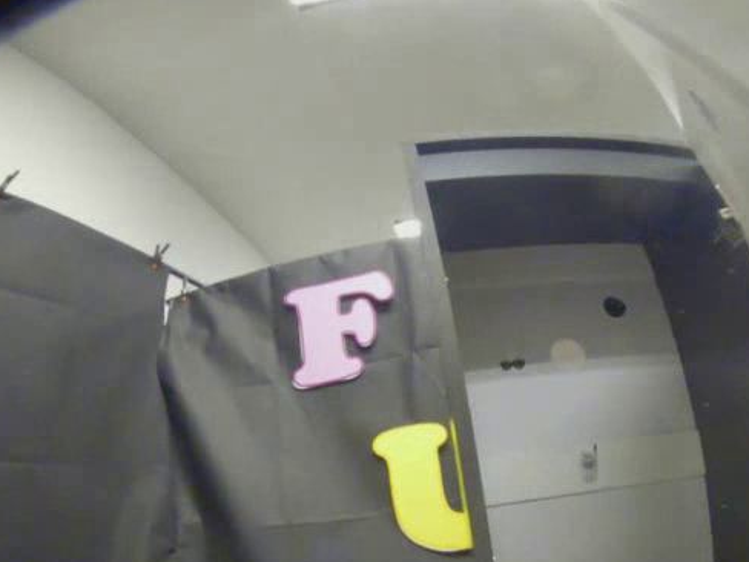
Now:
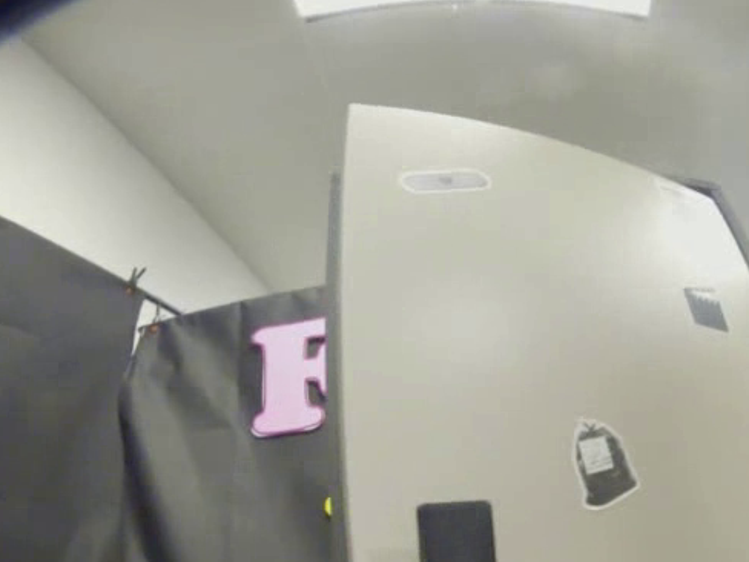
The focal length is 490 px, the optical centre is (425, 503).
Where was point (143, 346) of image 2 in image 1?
[174, 315]
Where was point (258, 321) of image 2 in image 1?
[289, 284]
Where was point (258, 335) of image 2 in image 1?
[291, 297]
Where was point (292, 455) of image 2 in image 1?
[336, 403]
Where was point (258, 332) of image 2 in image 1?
[290, 294]
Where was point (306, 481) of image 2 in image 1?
[353, 427]
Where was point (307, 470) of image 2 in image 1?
[353, 417]
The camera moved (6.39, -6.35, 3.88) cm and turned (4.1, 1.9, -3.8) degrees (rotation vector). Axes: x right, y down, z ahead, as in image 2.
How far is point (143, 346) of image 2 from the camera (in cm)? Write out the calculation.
Match in image 1: (174, 315)
Lens distortion: too large to triangulate
Depth ≈ 86.6 cm
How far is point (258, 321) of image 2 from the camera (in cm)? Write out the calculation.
Match in image 1: (289, 284)
Lens distortion: too large to triangulate
Depth ≈ 85.8 cm
